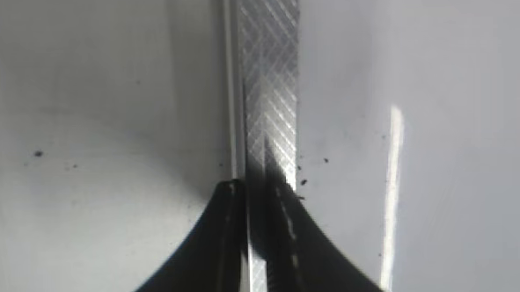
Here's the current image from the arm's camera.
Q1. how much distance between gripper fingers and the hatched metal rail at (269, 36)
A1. Something like 54 millimeters.

